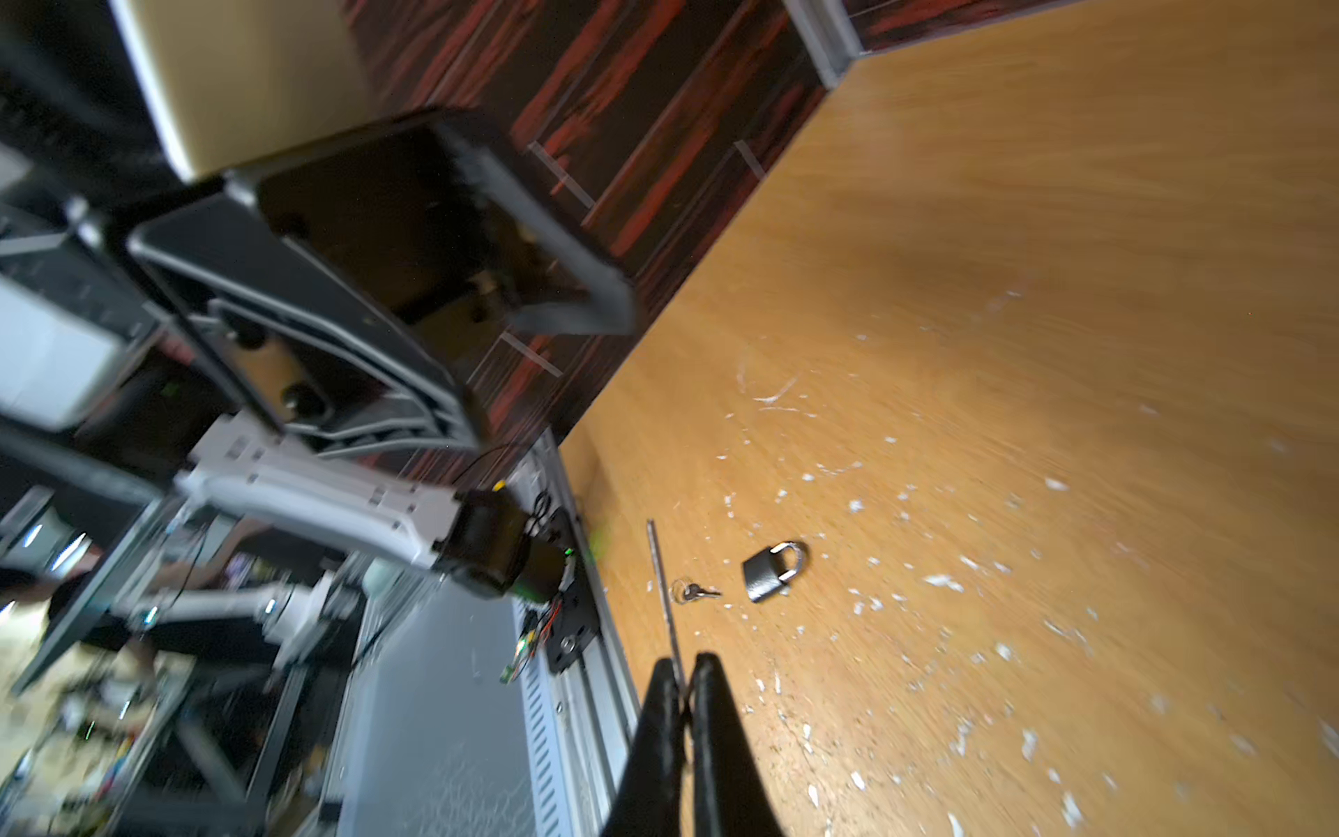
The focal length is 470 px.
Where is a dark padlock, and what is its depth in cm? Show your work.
Location: (769, 573)
Edge pixels: (745, 586), (805, 547)
Size in the image = √((805 − 745)² + (586 − 547)²) = 72 px
Actual size ≈ 5.3 cm
Distance from the camera = focal length × actual size / size in the image = 470 × 5.3 / 72 = 34.6 cm
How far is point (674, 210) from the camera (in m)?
0.748
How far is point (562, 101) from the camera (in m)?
0.631
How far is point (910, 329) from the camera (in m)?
0.385
